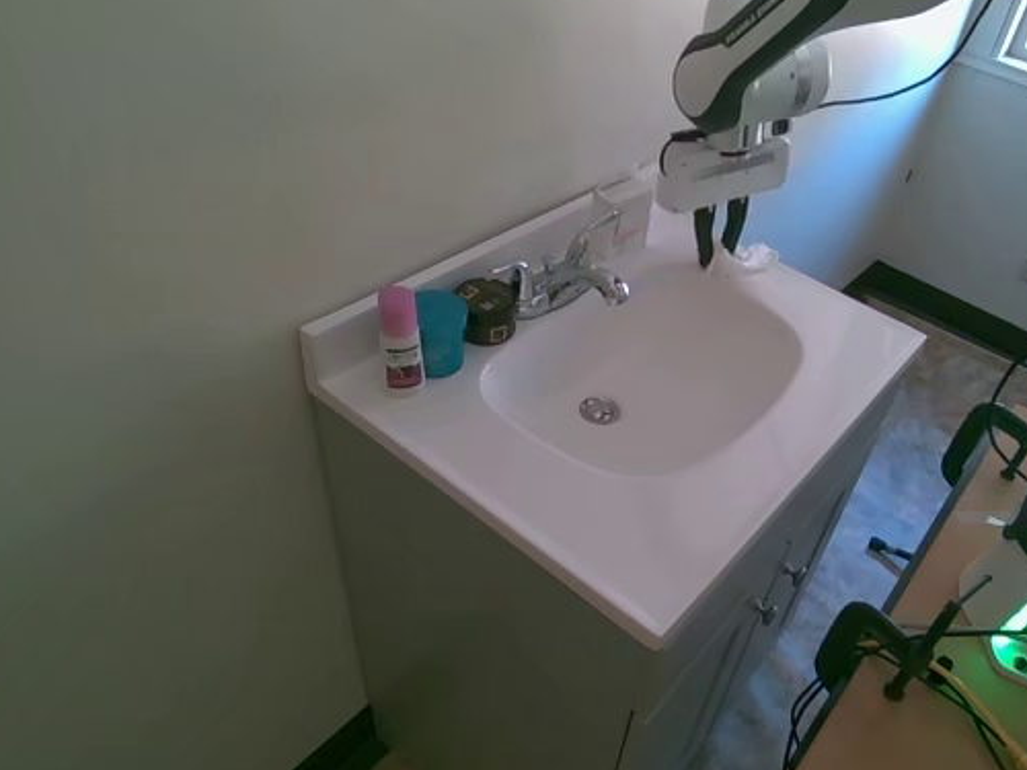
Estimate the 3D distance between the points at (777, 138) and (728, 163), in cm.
7.4
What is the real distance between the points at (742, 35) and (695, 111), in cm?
9.6
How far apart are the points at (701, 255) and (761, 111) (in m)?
0.266
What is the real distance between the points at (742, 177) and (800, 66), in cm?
20.4
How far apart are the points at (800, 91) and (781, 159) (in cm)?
19.9
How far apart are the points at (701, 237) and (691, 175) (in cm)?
9.9
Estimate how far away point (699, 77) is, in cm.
83.2
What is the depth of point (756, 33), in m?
0.767
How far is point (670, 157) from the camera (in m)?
0.987
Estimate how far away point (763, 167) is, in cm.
106.2
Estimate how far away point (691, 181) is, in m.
1.007
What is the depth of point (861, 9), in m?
0.707
